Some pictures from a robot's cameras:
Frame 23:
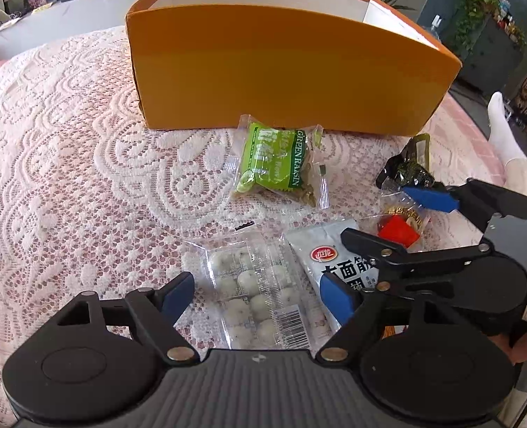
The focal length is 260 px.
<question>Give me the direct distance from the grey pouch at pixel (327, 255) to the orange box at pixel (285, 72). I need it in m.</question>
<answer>0.138</answer>
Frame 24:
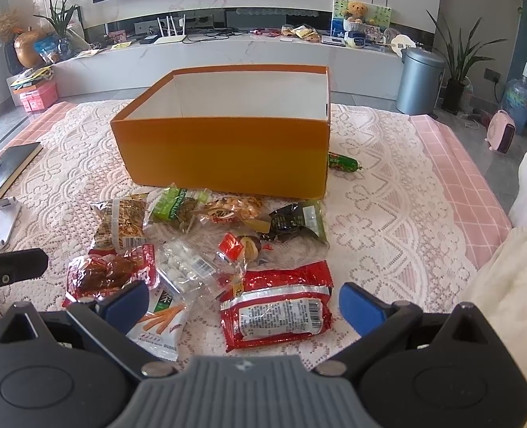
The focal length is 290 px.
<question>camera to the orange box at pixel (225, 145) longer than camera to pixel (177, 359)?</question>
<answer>Yes.</answer>
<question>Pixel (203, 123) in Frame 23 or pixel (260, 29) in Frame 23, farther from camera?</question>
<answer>pixel (203, 123) in Frame 23</answer>
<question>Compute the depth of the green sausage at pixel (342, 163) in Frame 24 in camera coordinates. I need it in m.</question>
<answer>0.453</answer>
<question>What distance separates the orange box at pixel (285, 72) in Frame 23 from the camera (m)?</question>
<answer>0.178</answer>
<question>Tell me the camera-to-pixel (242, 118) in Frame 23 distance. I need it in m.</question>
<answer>0.201</answer>
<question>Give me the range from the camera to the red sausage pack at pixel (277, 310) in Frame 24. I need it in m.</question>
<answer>0.274</answer>
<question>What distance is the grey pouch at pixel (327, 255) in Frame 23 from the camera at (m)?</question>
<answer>0.172</answer>
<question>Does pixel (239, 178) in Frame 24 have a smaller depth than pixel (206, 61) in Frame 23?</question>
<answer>No.</answer>
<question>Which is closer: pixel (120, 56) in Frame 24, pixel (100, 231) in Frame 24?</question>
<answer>pixel (100, 231) in Frame 24</answer>
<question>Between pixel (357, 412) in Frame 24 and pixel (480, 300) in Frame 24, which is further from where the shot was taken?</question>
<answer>pixel (480, 300) in Frame 24</answer>
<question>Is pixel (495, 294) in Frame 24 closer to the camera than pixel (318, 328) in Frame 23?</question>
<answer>No.</answer>
